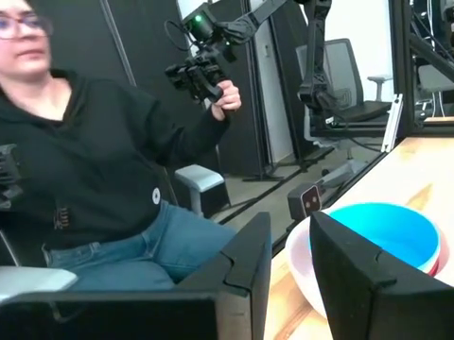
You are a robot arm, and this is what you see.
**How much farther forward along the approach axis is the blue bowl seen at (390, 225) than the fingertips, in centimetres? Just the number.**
19.8

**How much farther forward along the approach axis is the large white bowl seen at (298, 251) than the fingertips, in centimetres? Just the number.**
17.6

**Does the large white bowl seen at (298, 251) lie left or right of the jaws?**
right

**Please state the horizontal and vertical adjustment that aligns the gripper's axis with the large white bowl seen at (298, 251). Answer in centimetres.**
2.4 to the right / 13.5 down

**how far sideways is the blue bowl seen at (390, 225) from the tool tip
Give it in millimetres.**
125 to the right

